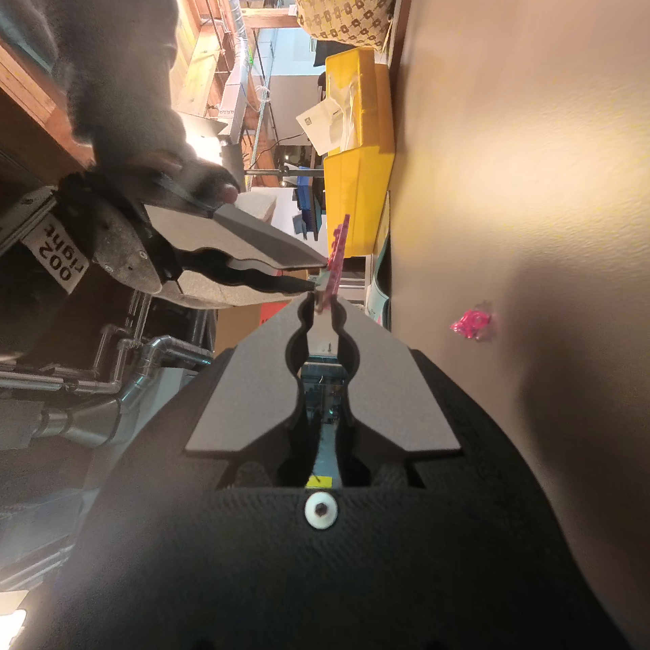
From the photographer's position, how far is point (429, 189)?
21.8 cm

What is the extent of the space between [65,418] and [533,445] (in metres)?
3.059

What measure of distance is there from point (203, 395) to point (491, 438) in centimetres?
7.7

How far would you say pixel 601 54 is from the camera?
71mm

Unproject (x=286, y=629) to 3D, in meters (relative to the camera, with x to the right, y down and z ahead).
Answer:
(-0.005, 0.042, 0.038)

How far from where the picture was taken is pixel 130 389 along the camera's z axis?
8.803ft

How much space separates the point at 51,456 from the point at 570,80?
3.494m

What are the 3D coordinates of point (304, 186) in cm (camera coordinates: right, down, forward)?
(-17.0, -114.6, 226.0)

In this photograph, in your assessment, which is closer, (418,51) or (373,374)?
(373,374)

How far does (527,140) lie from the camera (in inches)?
3.89

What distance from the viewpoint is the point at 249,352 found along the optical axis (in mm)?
94

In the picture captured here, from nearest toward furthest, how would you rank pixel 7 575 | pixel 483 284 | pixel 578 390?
1. pixel 578 390
2. pixel 483 284
3. pixel 7 575

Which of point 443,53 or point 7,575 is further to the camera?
point 7,575

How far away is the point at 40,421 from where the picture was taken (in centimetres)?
196.8

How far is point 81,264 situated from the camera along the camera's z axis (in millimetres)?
180

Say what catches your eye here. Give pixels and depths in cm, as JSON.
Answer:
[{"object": "pink brick plate", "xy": [339, 253], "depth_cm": 15.3}, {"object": "table", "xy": [527, 175], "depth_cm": 9.7}]

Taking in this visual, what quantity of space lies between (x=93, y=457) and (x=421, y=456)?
377.8cm

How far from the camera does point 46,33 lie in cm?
164.5
